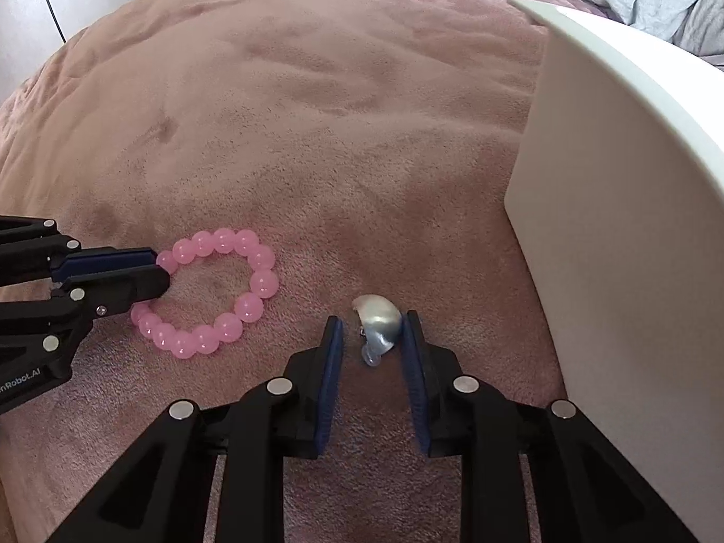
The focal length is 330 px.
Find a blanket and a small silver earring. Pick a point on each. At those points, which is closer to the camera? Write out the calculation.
Blanket: at (319, 101), depth ≈ 19.5 cm
Small silver earring: at (379, 325), depth ≈ 11.2 cm
Compare the depths: 11.2 < 19.5
Answer: small silver earring
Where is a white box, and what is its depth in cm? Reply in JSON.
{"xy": [609, 234], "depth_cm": 7.1}
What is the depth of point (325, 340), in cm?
10.2
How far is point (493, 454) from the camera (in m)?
0.053
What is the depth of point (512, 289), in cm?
12.6
